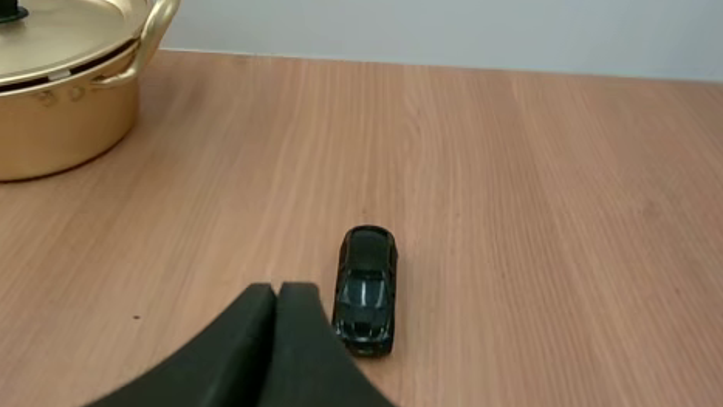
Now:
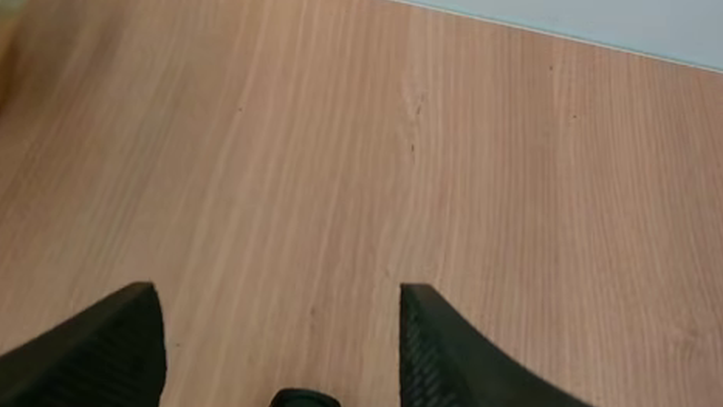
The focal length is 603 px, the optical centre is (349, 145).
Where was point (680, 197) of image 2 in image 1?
[621, 138]
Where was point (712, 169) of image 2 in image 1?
[642, 123]
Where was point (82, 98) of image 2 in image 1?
[184, 123]
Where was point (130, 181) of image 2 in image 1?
[224, 158]
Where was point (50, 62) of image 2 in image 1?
[160, 109]
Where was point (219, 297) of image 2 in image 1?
[295, 208]
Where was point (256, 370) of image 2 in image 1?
[328, 242]
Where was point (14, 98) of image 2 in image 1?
[138, 126]
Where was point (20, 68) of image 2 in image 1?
[140, 113]
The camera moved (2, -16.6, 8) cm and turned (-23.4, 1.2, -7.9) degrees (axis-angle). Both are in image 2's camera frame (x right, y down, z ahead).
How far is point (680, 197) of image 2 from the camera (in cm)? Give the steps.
In image 1: (621, 138)
Lens distortion: small
Corrected for the turn = (621, 138) rotated by (23.4, -1.2, 7.9) degrees = (643, -80)
Disparity in y = -80 - 197 = -277 px
Pixels from centre = -80 - 145 = -225 px
Depth = (focal length × move down - pixels from centre × move ahead) / disparity = (603 × (-16.6) - (-225) × 8) / (-277) = (-10009.8 - (-1800)) / (-277) = -8209.8 / (-277) = 29.6 cm
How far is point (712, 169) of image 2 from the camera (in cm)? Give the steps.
In image 1: (642, 123)
Lens distortion: small
Corrected for the turn = (642, 123) rotated by (23.4, -1.2, 7.9) degrees = (670, -94)
Disparity in y = -94 - 169 = -263 px
Pixels from centre = -94 - 145 = -239 px
Depth = (focal length × move down - pixels from centre × move ahead) / disparity = (603 × (-16.6) - (-239) × 8) / (-263) = (-10009.8 - (-1912)) / (-263) = -8097.8 / (-263) = 30.8 cm
